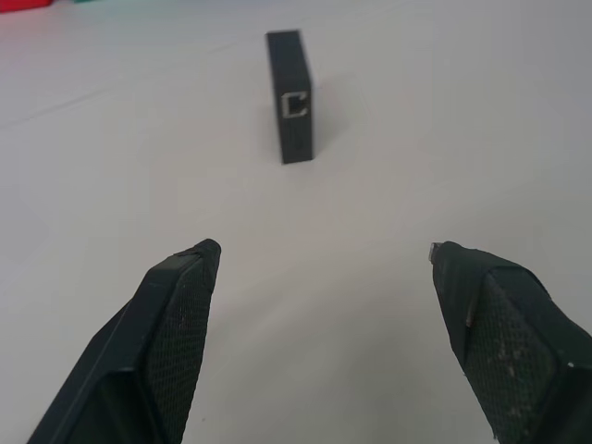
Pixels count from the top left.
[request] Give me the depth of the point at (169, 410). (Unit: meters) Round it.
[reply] 0.07 m
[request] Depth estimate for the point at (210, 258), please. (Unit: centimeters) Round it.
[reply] 9 cm
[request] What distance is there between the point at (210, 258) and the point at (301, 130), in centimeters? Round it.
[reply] 13 cm
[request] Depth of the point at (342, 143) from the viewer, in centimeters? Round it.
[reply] 22 cm
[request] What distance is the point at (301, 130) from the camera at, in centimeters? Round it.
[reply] 20 cm
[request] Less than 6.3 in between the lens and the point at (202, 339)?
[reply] Yes
